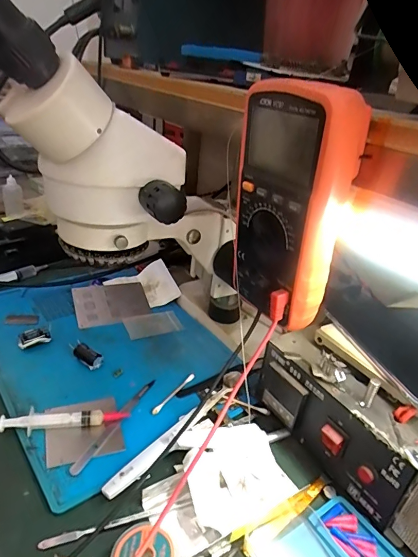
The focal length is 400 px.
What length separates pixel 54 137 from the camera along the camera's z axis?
0.955 ft

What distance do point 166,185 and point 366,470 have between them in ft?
0.92

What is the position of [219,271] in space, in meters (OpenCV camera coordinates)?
(0.012, -0.009, 0.462)

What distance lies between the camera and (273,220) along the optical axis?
30.3 cm

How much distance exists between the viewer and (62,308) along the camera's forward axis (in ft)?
1.79

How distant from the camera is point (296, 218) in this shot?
0.913 ft

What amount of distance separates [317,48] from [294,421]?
0.48 metres

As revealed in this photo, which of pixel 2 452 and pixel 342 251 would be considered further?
pixel 342 251

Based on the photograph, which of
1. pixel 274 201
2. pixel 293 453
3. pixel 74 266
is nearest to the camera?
pixel 274 201

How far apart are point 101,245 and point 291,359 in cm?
20.4

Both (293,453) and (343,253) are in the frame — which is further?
(343,253)

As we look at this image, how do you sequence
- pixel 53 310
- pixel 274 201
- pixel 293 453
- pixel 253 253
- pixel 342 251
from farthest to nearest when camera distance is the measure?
pixel 53 310 → pixel 342 251 → pixel 293 453 → pixel 253 253 → pixel 274 201

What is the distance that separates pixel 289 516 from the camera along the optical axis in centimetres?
32.2

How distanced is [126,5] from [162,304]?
1.513ft

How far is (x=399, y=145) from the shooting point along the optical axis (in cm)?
26.0

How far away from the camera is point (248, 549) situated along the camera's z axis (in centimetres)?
29.8

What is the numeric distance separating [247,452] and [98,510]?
5.34 inches

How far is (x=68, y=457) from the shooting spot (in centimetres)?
34.7

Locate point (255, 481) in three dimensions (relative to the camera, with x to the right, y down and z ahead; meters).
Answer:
(0.041, 0.180, 0.350)

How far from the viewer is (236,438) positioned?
1.214ft

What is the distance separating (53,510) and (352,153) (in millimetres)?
341

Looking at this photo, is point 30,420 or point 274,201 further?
point 30,420

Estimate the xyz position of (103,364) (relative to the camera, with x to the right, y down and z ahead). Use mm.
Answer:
(-121, 98, 452)
